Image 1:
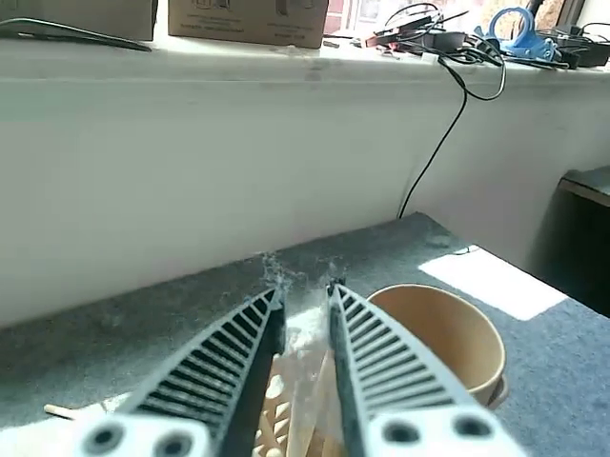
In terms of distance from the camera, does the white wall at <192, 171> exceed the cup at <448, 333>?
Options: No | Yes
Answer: Yes
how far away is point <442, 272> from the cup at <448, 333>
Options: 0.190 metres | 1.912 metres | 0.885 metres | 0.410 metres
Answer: 0.410 metres
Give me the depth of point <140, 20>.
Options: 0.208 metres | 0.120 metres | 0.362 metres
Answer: 0.362 metres
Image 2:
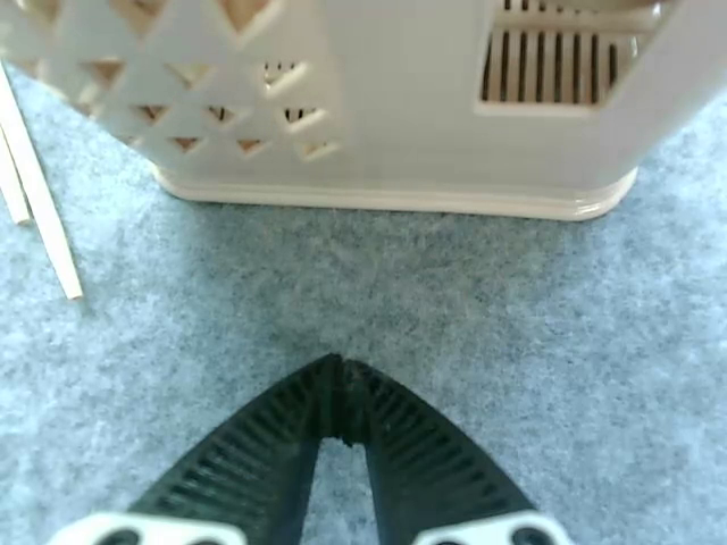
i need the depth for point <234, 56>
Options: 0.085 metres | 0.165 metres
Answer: 0.085 metres
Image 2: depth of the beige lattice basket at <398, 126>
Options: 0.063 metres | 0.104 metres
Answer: 0.104 metres
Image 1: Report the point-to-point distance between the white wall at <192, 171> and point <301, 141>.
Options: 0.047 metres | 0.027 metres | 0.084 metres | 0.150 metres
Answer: 0.150 metres
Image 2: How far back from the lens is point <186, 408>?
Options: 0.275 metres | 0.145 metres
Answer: 0.145 metres
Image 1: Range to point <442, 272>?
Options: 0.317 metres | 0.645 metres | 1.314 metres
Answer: 0.645 metres
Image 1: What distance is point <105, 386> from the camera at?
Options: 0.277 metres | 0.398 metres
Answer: 0.398 metres
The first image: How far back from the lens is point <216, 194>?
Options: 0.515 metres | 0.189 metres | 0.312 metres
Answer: 0.515 metres
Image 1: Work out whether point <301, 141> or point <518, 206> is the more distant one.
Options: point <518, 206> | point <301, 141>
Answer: point <518, 206>
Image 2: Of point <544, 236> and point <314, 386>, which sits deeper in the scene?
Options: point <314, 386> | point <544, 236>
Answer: point <544, 236>
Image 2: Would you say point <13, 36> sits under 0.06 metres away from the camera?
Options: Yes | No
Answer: No
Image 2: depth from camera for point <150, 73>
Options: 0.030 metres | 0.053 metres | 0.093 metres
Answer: 0.093 metres
